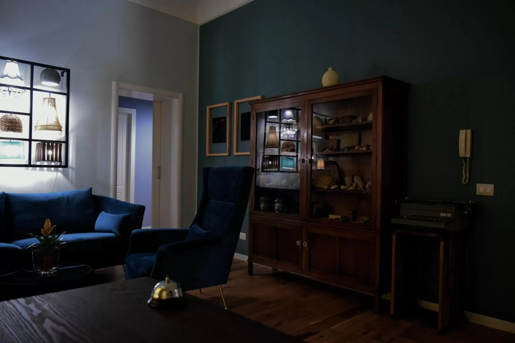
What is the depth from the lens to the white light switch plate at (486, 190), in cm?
278.5
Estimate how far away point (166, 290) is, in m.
1.422
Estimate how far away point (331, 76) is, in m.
3.480
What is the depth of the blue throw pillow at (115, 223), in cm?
379.7
